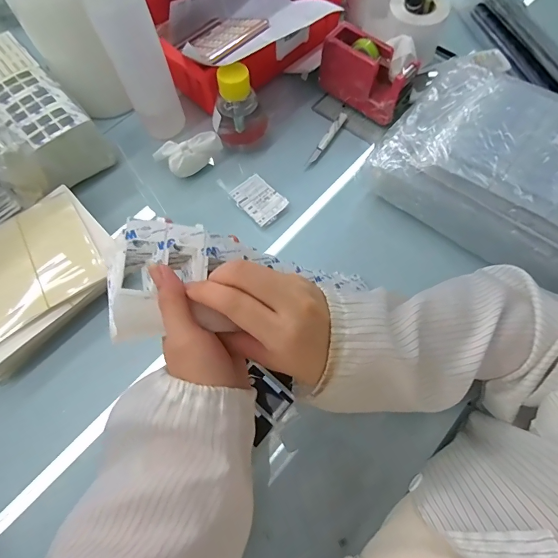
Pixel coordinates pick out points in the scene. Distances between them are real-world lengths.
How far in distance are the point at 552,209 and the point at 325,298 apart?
0.27 m

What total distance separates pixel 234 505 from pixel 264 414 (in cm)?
14.7

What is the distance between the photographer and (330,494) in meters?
0.42

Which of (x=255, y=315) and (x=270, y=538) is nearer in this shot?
(x=255, y=315)

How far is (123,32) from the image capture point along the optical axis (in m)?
0.40

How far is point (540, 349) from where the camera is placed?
29.3cm

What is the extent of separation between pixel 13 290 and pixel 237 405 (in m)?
0.47

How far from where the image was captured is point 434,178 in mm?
406

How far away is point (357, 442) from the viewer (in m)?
0.45

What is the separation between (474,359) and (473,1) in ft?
2.05

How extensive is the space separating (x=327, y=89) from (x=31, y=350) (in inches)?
20.89

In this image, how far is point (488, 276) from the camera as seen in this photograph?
34.7 cm

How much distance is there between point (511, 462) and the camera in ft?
0.86

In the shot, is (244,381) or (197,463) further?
(244,381)

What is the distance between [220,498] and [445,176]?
0.37m

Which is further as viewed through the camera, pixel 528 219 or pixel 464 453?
pixel 528 219

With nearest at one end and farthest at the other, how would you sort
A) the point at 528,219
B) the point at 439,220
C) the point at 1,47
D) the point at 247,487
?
the point at 247,487 < the point at 528,219 < the point at 439,220 < the point at 1,47

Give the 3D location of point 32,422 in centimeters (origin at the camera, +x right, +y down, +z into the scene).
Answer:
(-32.2, 18.7, 47.5)

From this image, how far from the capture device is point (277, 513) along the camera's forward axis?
40.2 cm

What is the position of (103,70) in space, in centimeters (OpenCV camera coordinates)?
(-23.7, -28.0, 48.9)

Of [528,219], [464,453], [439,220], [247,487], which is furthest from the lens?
[439,220]

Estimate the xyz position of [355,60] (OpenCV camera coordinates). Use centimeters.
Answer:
(10.2, -29.1, 48.3)

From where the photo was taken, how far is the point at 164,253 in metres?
0.27
